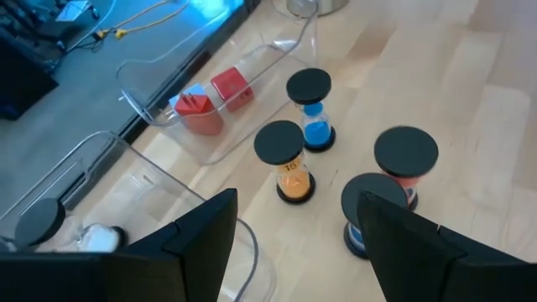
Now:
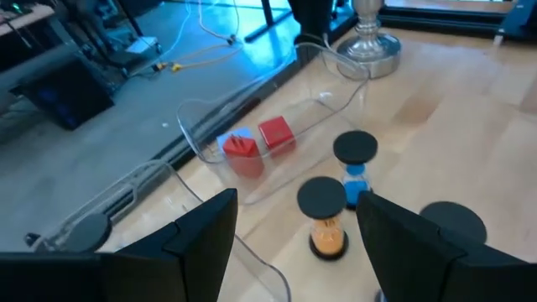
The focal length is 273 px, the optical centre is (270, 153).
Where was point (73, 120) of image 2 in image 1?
[13, 108]
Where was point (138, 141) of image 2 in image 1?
[95, 120]
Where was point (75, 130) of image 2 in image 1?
[19, 119]
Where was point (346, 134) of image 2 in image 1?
[298, 73]
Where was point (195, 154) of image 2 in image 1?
[146, 121]
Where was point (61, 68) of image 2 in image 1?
out of view
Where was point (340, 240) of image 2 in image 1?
[306, 182]
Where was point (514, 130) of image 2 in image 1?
[464, 50]
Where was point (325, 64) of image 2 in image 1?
[273, 4]
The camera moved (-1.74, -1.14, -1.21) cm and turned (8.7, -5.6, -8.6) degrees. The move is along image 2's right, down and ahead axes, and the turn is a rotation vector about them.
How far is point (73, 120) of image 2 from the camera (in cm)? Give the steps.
In image 1: (13, 108)
Lens distortion: small
Without the rotation = (13, 108) rotated by (-8.7, 5.6, 8.6) degrees = (69, 119)
Disparity in x = 69 − 73 = -4 px, too small to triangulate
Estimated depth ≈ 233.6 cm
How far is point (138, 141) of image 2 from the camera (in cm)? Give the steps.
In image 1: (95, 120)
Lens distortion: small
Without the rotation = (95, 120) rotated by (-8.7, 5.6, 8.6) degrees = (136, 140)
Disparity in x = 136 − 138 = -2 px, too small to triangulate
Estimated depth ≈ 202.5 cm
